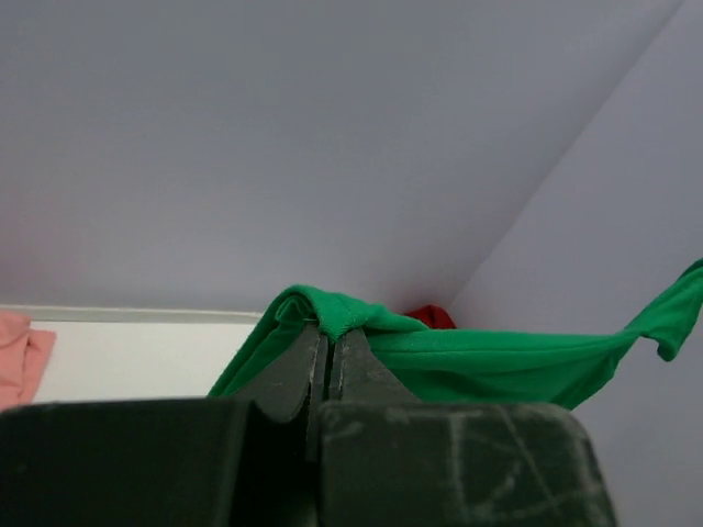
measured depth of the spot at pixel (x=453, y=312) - 122 cm
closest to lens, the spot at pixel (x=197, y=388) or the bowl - No bowl in view
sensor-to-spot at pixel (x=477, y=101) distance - 77 cm
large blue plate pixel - Large blue plate not visible
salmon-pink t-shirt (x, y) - (x=17, y=362)
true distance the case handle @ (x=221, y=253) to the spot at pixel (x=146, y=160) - Case handle not found
